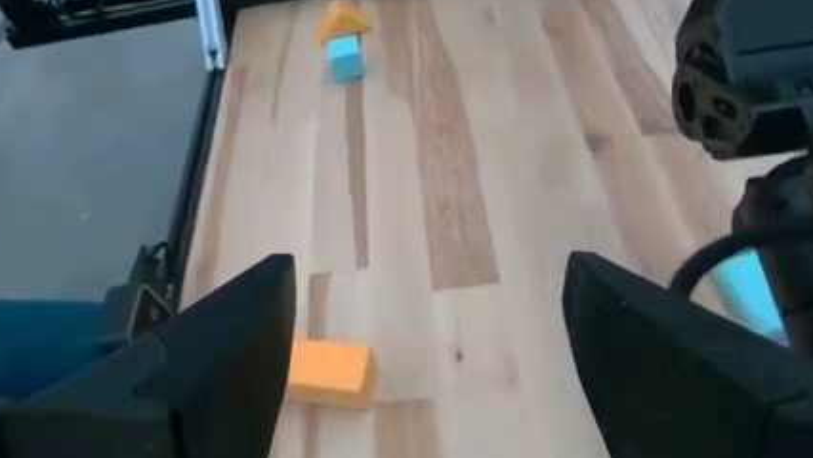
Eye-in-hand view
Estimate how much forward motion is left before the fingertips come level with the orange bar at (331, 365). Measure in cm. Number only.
21.3

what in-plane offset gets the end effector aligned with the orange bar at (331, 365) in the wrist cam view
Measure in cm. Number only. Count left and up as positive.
(3.6, -18.1)

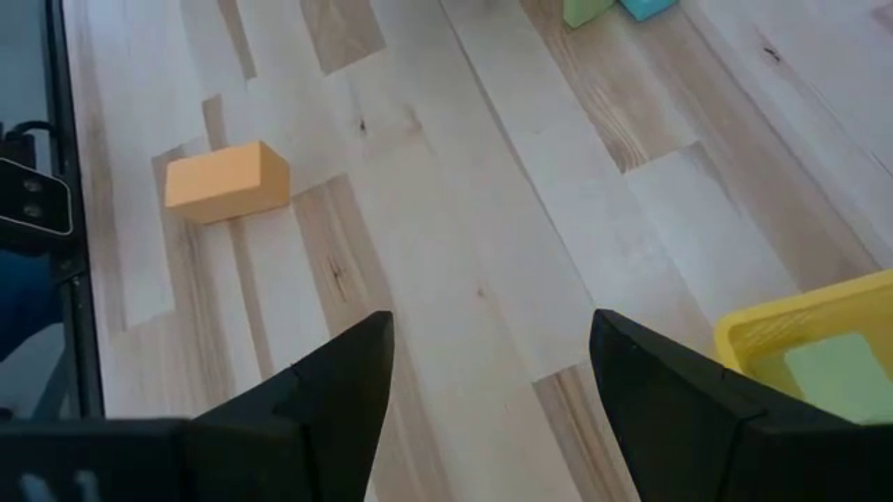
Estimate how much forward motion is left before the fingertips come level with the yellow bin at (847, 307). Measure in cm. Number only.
5.1

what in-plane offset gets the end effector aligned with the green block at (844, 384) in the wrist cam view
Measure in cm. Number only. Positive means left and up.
(-13.4, -4.7)

